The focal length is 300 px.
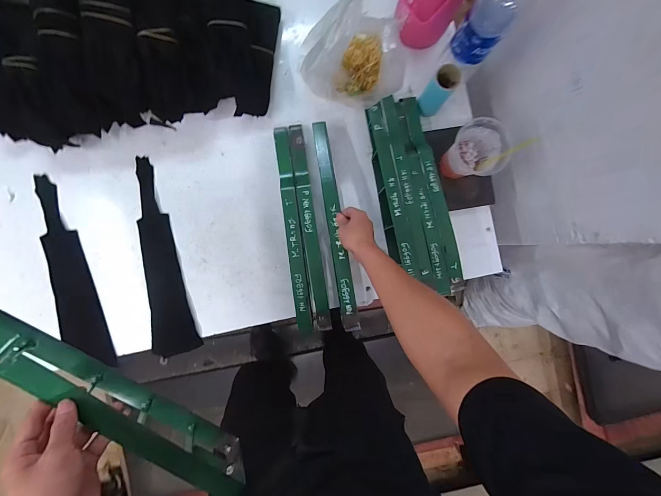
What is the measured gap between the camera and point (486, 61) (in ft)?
2.540

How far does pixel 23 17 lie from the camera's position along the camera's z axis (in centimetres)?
54.2

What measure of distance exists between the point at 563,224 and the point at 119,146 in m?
1.062

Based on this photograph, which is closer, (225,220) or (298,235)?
(298,235)

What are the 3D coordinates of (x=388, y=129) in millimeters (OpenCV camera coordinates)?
(132, -267, 676)

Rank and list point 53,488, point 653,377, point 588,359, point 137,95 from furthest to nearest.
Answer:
point 588,359 > point 653,377 > point 137,95 > point 53,488

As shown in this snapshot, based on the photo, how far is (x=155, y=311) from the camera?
0.725m

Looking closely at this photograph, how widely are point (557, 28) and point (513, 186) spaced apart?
35.7cm

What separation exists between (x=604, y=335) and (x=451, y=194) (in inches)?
21.85

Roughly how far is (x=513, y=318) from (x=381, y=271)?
108.5cm

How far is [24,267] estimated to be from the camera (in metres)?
0.697

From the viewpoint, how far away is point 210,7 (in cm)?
63.2

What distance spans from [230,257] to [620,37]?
86.0 cm

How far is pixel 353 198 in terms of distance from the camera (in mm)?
754

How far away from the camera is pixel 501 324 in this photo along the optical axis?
52.81 inches

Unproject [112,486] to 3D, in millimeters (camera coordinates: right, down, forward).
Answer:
(-1042, 1138, 1431)

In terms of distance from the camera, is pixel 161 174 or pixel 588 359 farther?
pixel 588 359

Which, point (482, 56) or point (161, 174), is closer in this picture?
point (482, 56)

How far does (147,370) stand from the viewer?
1287 millimetres

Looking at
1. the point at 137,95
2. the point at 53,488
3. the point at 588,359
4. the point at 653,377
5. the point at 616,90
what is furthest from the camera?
the point at 588,359

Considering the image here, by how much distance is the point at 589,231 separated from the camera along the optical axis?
0.650m

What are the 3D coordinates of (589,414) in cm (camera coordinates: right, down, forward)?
(115.5, 74.0, 133.3)

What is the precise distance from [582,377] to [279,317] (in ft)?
4.627
